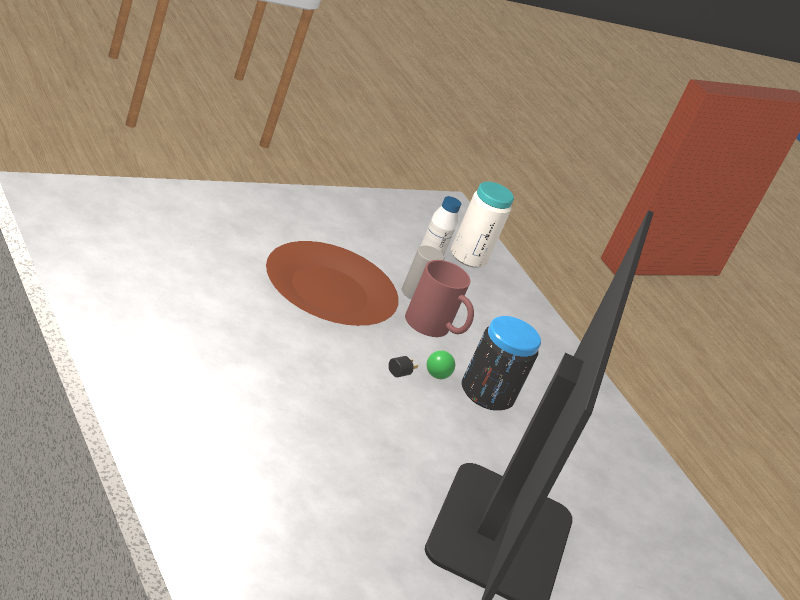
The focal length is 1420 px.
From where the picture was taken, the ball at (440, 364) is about 2.07 m away.
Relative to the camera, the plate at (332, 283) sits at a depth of 2.21 m.
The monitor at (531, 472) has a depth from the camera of 1.77 m.
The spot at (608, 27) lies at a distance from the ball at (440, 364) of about 3.92 m.
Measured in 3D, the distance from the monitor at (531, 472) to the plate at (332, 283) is 0.57 m.
